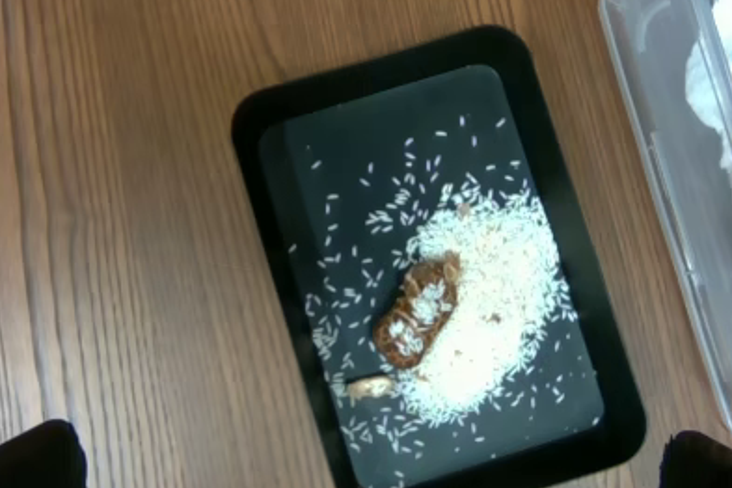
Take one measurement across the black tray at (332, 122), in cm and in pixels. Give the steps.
Physical size ≈ 20.0 cm
Edge pixels: (287, 325), (588, 234)
Size in the image = √((588 − 287)² + (325 − 234)²) = 314 px
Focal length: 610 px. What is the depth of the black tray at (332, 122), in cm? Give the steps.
Depth = focal length × physical size ÷ size in the image = 610 × 20.0 ÷ 314 = 38.9 cm
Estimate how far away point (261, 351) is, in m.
0.39
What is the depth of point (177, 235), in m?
0.39
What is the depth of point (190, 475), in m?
0.39
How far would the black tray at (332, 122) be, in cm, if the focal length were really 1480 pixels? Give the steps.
Depth = focal length × physical size ÷ size in the image = 1480 × 20.0 ÷ 314 = 94.3 cm
